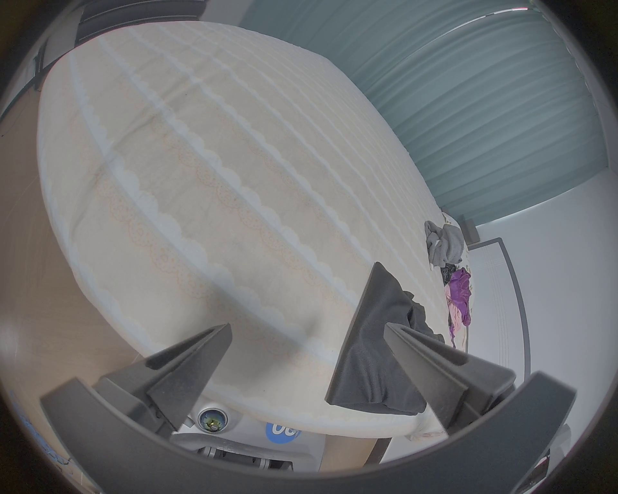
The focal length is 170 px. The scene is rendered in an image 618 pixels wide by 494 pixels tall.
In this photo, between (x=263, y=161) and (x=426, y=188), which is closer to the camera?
(x=263, y=161)

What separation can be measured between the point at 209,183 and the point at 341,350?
0.741 ft

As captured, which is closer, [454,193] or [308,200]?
[308,200]

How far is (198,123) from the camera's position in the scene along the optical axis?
0.461 ft

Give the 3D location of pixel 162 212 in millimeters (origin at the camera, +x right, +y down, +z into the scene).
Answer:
(-116, -28, 105)

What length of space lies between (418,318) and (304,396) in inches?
10.94

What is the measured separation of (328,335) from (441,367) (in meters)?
0.137

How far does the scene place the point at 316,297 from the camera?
17.5cm

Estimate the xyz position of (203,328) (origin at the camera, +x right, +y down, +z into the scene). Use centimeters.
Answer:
(-7.8, 6.1, 10.4)

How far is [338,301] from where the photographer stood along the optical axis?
0.192 meters

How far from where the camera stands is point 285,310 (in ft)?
0.491

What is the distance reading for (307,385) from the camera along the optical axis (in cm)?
13.7

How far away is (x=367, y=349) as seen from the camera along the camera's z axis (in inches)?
7.04

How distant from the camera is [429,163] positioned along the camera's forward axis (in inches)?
47.69

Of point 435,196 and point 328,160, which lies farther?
point 435,196

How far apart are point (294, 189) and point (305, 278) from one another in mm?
108

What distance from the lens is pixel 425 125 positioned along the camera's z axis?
3.330 ft

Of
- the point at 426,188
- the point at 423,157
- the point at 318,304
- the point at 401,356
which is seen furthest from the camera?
the point at 423,157

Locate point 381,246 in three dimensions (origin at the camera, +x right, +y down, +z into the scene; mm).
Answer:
(133, -1, 291)

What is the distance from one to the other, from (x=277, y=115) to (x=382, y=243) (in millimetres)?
287

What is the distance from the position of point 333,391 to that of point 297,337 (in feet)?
0.259

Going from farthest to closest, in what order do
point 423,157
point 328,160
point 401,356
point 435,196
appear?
point 435,196 → point 423,157 → point 328,160 → point 401,356

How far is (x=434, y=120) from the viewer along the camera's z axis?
948 mm
